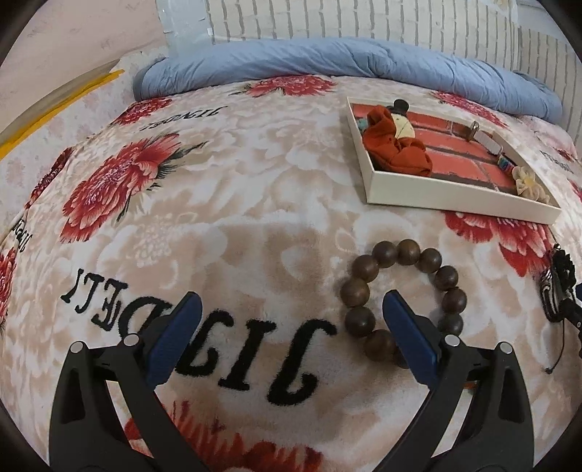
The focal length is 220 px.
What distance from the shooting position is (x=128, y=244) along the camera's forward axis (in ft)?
0.607

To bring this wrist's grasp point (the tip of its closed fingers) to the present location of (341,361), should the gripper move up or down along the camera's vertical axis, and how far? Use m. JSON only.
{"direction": "down", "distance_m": 0.042}

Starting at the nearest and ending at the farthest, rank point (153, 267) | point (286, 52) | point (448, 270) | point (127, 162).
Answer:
1. point (448, 270)
2. point (153, 267)
3. point (127, 162)
4. point (286, 52)

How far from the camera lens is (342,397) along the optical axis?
9.8 centimetres

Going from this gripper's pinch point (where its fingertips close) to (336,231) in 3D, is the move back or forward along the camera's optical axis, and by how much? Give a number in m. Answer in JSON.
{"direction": "forward", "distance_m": 0.048}

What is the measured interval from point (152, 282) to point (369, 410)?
0.592 feet

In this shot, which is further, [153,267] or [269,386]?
[153,267]

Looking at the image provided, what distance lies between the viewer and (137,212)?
213mm

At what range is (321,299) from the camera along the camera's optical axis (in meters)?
0.143

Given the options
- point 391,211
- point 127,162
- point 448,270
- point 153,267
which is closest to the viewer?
point 448,270

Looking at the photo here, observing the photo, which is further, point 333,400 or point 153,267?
point 153,267

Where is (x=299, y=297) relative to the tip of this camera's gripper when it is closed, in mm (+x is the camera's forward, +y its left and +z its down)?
(14, -6, 9)

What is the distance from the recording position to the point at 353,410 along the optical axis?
0.301 ft

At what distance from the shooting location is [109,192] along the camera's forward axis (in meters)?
0.252

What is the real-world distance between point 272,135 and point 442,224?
0.246 meters

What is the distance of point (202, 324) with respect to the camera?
0.133 metres

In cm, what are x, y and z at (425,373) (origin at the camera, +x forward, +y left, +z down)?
(5.8, -4.9, 5.2)

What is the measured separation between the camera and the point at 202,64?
0.600m

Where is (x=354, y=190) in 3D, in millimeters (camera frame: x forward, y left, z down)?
(209, -61, -39)

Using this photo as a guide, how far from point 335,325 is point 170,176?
0.838ft

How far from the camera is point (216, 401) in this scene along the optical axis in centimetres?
9.7

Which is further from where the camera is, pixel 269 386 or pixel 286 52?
pixel 286 52

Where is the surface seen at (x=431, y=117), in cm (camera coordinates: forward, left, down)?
(31.2, -25.7, -20.7)

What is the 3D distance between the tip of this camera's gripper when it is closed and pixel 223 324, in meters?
0.051

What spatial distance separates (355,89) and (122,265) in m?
0.597

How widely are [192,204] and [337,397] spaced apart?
20.8 cm

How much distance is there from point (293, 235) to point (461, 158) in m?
0.287
